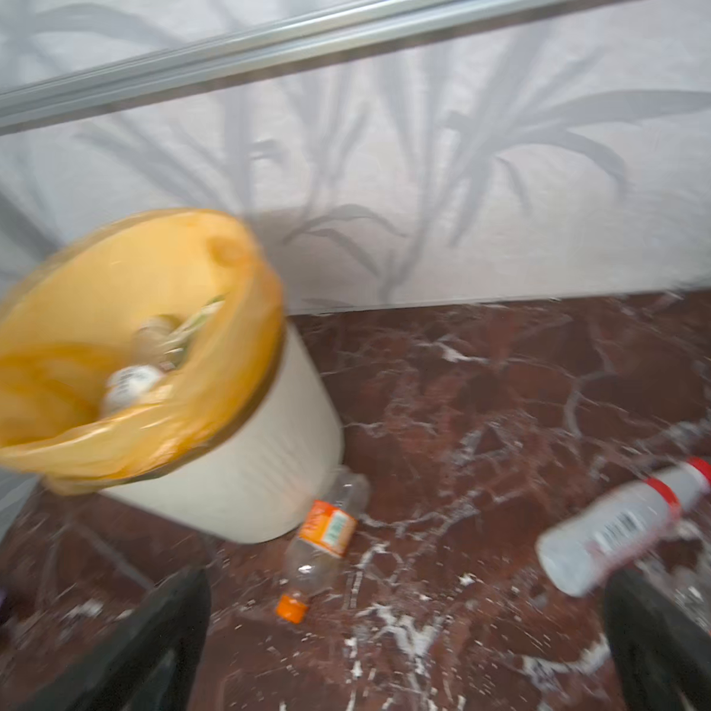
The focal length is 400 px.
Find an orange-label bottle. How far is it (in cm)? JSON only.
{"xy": [329, 527], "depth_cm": 45.1}
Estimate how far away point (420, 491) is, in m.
0.509
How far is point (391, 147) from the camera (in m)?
0.528
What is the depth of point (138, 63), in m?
0.457
